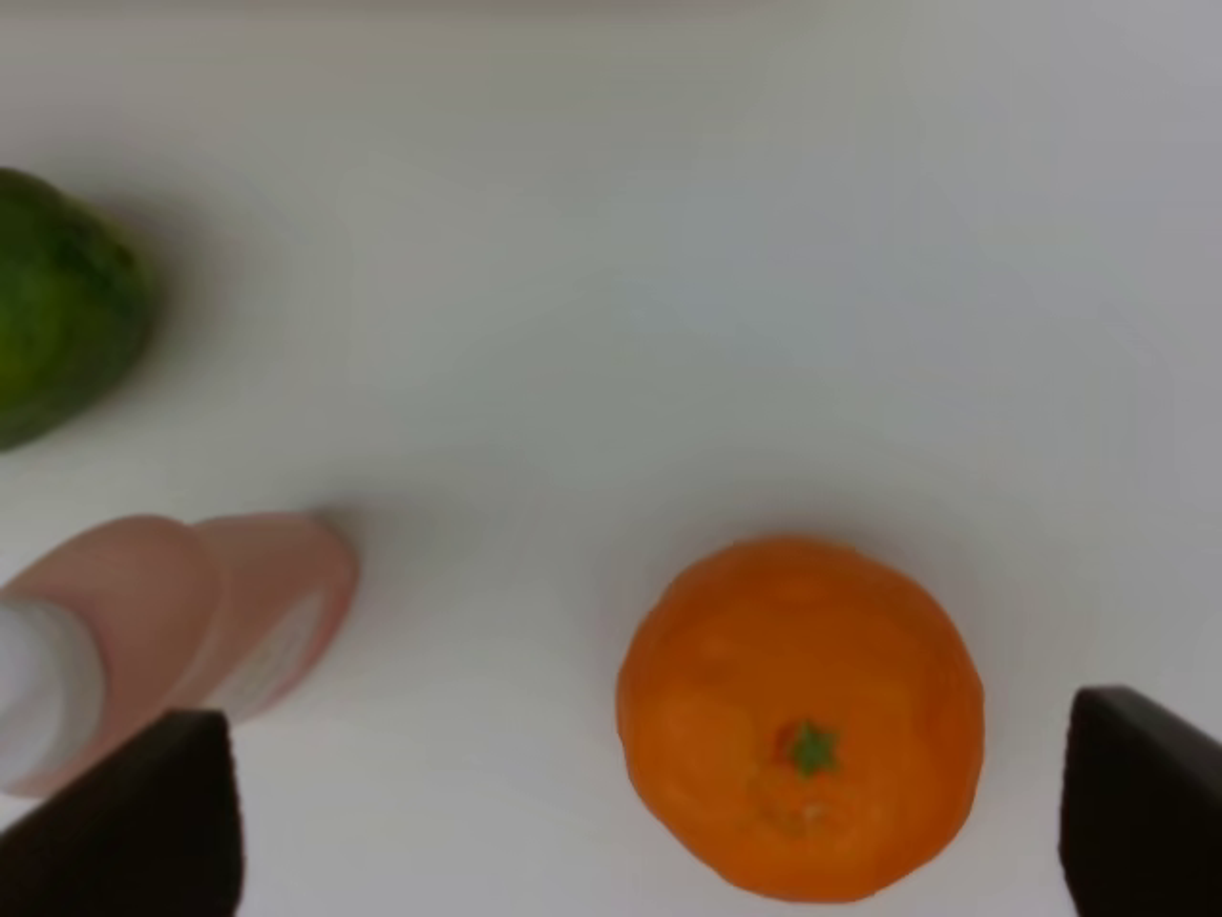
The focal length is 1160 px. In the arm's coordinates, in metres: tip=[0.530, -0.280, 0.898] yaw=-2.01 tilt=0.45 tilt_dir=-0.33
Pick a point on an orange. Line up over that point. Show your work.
Orange: pixel (799, 705)
Where the gripper would land: (637, 630)
Offset right in the image ≈ 0.031 m
Offset up in the image ≈ -0.012 m
Image right, in the arm's axes = (cos(yaw), sin(yaw)) = (cos(-2.01), sin(-2.01)) = (-0.425, -0.905)
Image up, in the arm's axes = (-sin(yaw), cos(yaw)) = (0.905, -0.425)
Move = offset right · image right + offset up · image up = 0.031 · (-0.425, -0.905) + (-0.012) · (0.905, -0.425) = (-0.024, -0.023) m
Goal = tip + move = (0.530, -0.280) + (-0.024, -0.023) = (0.506, -0.303) m
Distance to move = √((-0.024)² + (-0.023)²) = 0.033 m
Lined up before moving (within 0.02 m)? 0.033 ≥ 0.02, so no
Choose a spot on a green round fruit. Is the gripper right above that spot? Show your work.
Green round fruit: pixel (79, 310)
Where the gripper would land: (637, 630)
Offset right in the image ≈ -0.115 m
Offset up in the image ≈ 0.066 m
Image right, in the arm's axes = (cos(yaw), sin(yaw)) = (cos(-2.01), sin(-2.01)) = (-0.425, -0.905)
Image up, in the arm's axes = (-sin(yaw), cos(yaw)) = (0.905, -0.425)
Move = offset right · image right + offset up · image up = -0.115 · (-0.425, -0.905) + 0.066 · (0.905, -0.425) = (0.109, 0.076) m
Goal = tip + move = (0.530, -0.280) + (0.109, 0.076) = (0.639, -0.204) m
Distance to move = √(0.109² + 0.076²) = 0.133 m
Lined up (within 0.02 m)? 0.133 ≥ 0.02, so no
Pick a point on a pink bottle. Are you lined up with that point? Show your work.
Pink bottle: pixel (149, 616)
Where the gripper would land: (637, 630)
Offset right in the image ≈ -0.082 m
Offset up in the image ≈ 0.007 m
Image right, in the arm's axes = (cos(yaw), sin(yaw)) = (cos(-2.01), sin(-2.01)) = (-0.425, -0.905)
Image up, in the arm's axes = (-sin(yaw), cos(yaw)) = (0.905, -0.425)
Move = offset right · image right + offset up · image up = -0.082 · (-0.425, -0.905) + 0.007 · (0.905, -0.425) = (0.041, 0.071) m
Goal = tip + move = (0.530, -0.280) + (0.041, 0.071) = (0.571, -0.209) m
Distance to move = √(0.041² + 0.071²) = 0.082 m
Lined up (within 0.02 m)? 0.082 ≥ 0.02, so no
